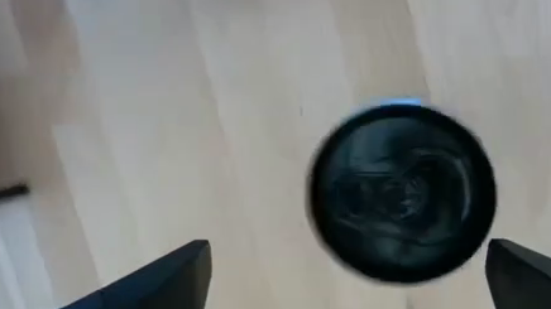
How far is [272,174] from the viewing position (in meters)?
0.284

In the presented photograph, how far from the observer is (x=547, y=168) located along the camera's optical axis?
239 mm

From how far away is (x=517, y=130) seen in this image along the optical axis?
0.792ft

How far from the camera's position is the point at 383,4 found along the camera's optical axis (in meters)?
0.255

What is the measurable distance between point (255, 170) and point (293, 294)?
0.307ft

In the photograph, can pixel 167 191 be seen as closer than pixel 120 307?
No

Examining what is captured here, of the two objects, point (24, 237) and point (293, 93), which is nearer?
point (293, 93)

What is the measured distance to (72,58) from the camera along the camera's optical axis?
31.5 cm

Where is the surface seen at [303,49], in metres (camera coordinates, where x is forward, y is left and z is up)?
(0.271, -0.019, 0.068)

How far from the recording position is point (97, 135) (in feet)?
1.038

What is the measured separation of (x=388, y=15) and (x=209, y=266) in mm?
207

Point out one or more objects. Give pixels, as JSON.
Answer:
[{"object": "can", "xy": [401, 192]}]

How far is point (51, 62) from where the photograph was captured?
320 millimetres

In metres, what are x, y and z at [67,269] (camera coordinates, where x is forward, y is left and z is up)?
(0.337, 0.169, -0.094)

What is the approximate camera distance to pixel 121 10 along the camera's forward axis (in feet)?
0.988

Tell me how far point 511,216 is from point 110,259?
29.3 cm

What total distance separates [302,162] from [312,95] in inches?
1.77
